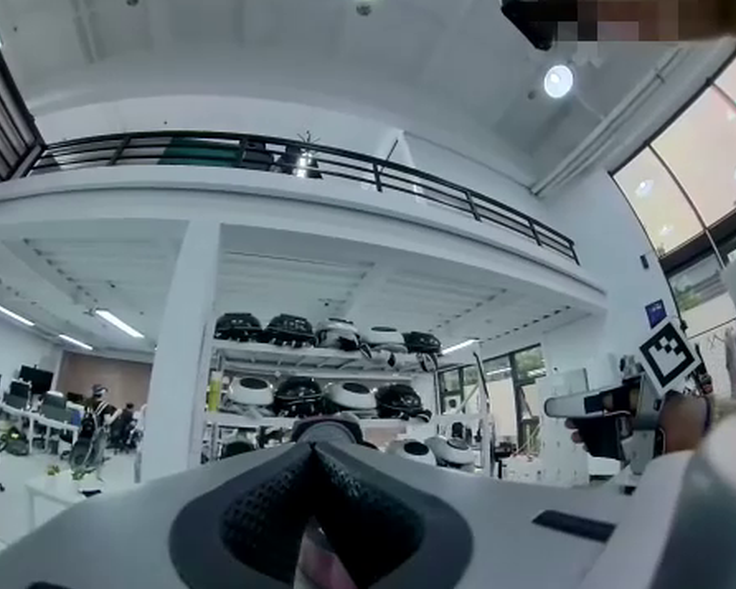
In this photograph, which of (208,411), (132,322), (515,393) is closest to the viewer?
(208,411)

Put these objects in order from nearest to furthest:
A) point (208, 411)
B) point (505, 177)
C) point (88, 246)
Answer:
point (208, 411), point (88, 246), point (505, 177)

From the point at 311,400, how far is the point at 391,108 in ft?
12.917

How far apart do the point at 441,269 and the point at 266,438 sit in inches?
176.66

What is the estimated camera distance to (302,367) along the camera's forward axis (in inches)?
78.47

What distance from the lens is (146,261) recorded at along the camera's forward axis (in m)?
2.025

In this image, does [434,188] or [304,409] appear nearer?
[304,409]

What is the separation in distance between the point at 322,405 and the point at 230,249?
64.40 inches

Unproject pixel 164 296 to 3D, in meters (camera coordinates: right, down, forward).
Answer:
(-2.779, -0.047, 2.723)

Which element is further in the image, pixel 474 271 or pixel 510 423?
pixel 510 423

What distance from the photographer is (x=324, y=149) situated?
249.4cm

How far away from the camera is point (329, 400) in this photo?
4.917 ft

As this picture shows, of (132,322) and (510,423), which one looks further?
(510,423)

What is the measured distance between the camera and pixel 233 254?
2.202 meters

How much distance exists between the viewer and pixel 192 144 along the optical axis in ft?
6.356

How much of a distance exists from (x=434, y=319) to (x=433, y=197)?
6.723 feet

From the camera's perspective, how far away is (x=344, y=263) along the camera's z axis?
2.579m

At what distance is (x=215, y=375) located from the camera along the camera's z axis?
119.4 centimetres

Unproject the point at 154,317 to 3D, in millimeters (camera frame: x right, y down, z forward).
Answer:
(-3640, 318, 3287)

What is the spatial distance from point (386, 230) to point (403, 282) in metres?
1.148

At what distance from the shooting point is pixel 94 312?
6.841 feet

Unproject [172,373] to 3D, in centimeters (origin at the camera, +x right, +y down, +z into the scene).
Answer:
(-99.0, 39.7, 98.1)

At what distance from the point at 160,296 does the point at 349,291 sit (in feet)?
8.654
